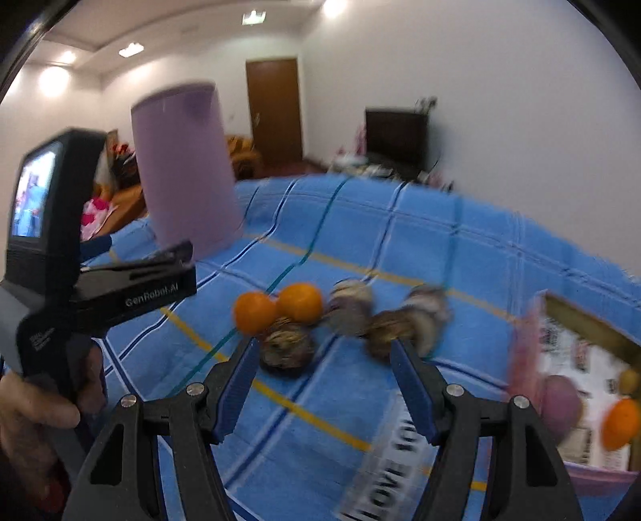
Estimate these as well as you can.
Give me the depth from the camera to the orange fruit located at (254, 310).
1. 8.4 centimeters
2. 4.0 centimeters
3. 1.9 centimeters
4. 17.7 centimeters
4
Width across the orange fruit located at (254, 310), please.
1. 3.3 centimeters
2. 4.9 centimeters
1
